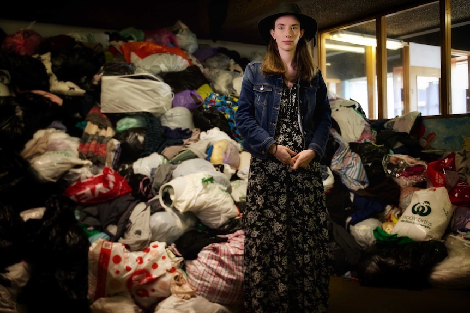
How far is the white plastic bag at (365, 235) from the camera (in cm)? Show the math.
Endpoints: (350, 234), (381, 223)
Physical span ≈ 28.2 cm
Apparent span = √((381 - 350)² + (234 - 223)²) = 33 px
Focal length ≈ 360 px
Depth = focal length · physical span / apparent span = 360 · 28.2 / 33 = 307.6 cm
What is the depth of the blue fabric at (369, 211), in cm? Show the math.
Endpoints: (352, 202), (385, 208)
Physical span ≈ 30.0 cm
Apparent span = √((385 - 352)² + (208 - 202)²) = 34 px
Depth = focal length · physical span / apparent span = 360 · 30.0 / 34 = 317.6 cm
